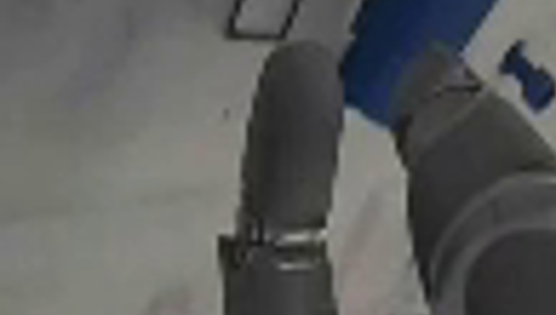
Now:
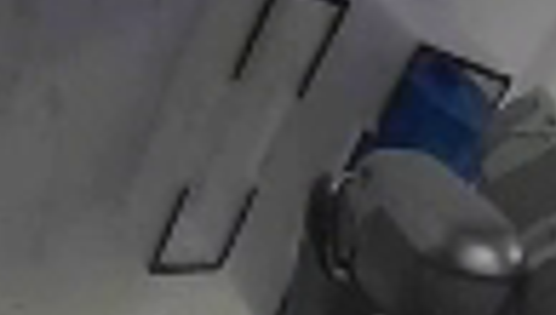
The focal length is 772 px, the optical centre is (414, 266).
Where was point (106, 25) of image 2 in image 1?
out of view
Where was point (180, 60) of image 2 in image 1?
out of view
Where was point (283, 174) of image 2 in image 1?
out of view
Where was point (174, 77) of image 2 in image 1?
out of view
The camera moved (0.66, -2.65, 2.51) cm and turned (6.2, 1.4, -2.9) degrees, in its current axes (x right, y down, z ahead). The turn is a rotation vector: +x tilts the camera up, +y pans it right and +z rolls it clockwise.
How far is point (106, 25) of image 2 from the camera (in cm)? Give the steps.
In image 1: out of view, so can't triangulate
Depth by eye ≈ 12.0 cm
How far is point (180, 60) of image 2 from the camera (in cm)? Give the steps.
In image 1: out of view, so can't triangulate
Depth by eye ≈ 13.5 cm
